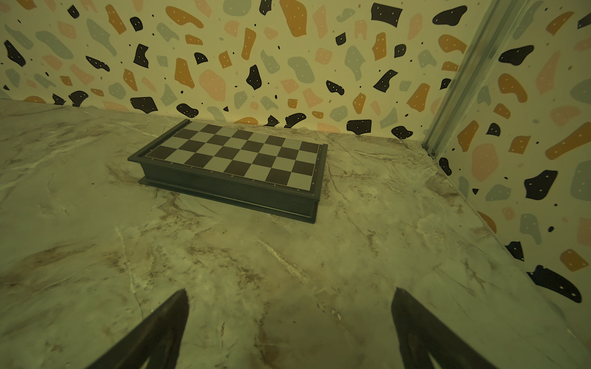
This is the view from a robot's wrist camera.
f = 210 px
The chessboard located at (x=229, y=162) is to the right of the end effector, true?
no
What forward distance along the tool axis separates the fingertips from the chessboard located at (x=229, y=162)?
19.5 cm
